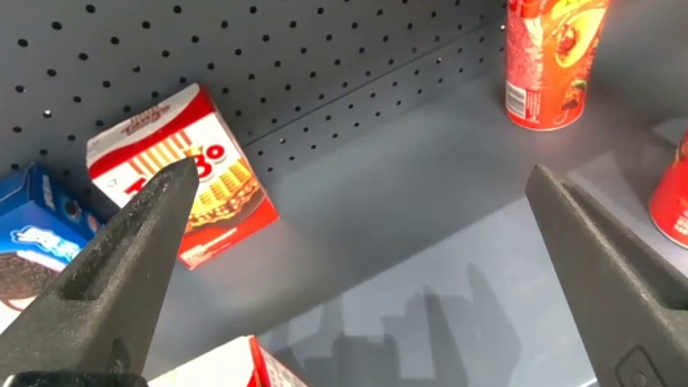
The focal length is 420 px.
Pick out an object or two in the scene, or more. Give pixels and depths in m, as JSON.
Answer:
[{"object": "red-and-white wafer box", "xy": [225, 189], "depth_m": 0.323}, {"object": "back can", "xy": [554, 40], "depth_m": 0.317}, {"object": "blue cookie box", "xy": [5, 240], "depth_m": 0.269}]

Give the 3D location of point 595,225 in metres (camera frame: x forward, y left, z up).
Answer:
(0.094, -0.055, -0.007)

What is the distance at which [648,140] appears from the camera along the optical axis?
359 mm

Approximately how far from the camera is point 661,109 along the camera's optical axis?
1.235 ft

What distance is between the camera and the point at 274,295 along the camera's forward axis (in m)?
0.339

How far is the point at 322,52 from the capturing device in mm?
349

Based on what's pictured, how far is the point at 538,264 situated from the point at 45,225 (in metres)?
0.341

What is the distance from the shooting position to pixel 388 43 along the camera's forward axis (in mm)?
372

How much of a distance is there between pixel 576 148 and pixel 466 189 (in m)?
0.100

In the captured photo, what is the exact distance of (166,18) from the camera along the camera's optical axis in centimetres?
28.1

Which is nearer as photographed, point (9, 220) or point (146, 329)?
point (146, 329)

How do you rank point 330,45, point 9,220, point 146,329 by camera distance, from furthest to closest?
1. point 330,45
2. point 9,220
3. point 146,329

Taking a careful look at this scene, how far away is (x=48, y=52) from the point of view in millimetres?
262

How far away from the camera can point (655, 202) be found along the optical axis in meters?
0.315

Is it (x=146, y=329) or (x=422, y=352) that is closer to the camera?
(x=146, y=329)

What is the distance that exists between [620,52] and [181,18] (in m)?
0.412

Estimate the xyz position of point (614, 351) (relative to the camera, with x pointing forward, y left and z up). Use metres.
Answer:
(0.086, -0.054, -0.031)

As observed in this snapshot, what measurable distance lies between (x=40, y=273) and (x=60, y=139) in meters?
0.096
